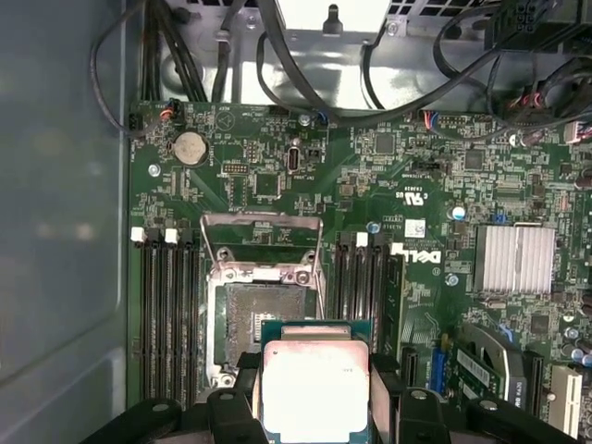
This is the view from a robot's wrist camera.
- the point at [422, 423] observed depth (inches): 4
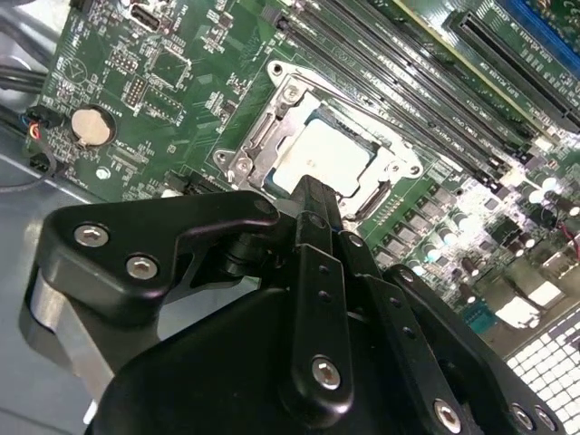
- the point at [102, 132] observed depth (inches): 8
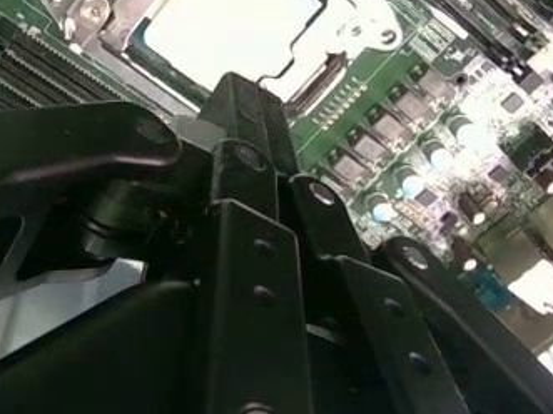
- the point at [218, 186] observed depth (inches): 4
